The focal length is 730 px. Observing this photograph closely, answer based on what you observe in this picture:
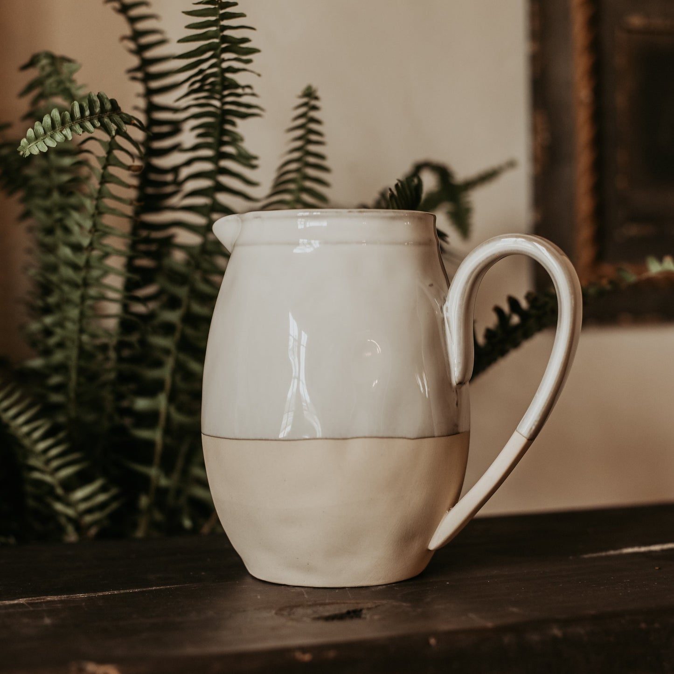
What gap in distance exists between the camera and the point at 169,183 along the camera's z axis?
0.68 meters

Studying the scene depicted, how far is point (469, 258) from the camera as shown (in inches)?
18.9

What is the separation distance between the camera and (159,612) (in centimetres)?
44

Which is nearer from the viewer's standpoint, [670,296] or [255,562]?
[255,562]

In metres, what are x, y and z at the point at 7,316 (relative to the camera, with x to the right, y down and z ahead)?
(-0.37, -0.02, 0.81)

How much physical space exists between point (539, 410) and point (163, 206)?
41 cm

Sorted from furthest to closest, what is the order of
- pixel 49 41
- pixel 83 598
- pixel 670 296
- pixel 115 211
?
pixel 670 296 > pixel 49 41 > pixel 115 211 > pixel 83 598

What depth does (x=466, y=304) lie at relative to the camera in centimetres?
48

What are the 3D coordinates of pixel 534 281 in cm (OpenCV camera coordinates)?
(26, -7, 96)

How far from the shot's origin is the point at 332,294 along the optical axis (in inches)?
18.2

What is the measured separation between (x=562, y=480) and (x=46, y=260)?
2.36ft

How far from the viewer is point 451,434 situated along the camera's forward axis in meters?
0.48

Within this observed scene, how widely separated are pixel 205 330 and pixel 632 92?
0.66m

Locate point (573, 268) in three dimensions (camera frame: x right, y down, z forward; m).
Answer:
(0.15, -0.04, 0.47)

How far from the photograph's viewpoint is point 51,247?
73cm

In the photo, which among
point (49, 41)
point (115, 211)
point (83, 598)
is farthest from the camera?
point (49, 41)

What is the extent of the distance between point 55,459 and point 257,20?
0.54m

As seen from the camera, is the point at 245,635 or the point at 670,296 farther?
the point at 670,296

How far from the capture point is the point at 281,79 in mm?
874

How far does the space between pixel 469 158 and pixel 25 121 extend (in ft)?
1.76

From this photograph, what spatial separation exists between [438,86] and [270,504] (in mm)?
659

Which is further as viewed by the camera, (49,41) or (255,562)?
(49,41)

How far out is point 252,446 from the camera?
0.46 m
